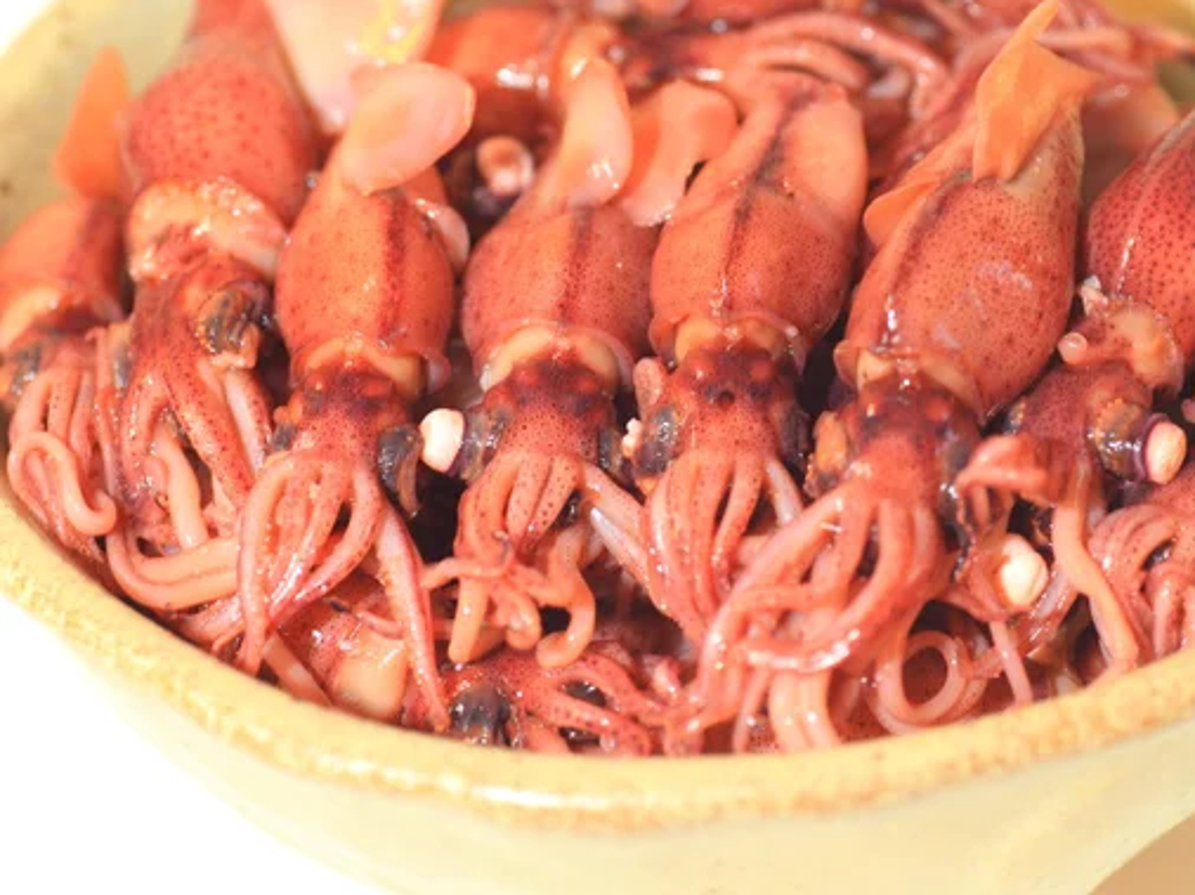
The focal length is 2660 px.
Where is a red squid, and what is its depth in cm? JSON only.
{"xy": [912, 386], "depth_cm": 26.0}
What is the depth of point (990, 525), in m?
0.256
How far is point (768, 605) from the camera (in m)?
0.251
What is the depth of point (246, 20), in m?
0.324
